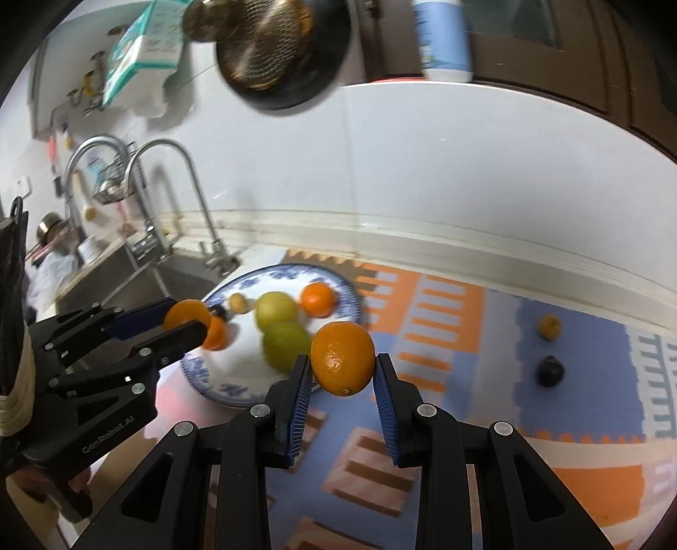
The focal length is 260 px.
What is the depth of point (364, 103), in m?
0.26
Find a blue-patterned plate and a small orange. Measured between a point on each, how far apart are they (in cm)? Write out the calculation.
Blue-patterned plate: pixel (233, 377), depth ≈ 23.3 cm
Small orange: pixel (342, 348), depth ≈ 10.8 cm
Gap across the image ≈ 12.4 cm
Depth gap = 23.3 - 10.8 = 12.5 cm
Straight-line distance = √(gap across the image² + depth gap²) = √(12.4² + 12.5²) = 17.6 cm
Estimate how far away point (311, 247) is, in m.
0.42
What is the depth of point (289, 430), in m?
0.07
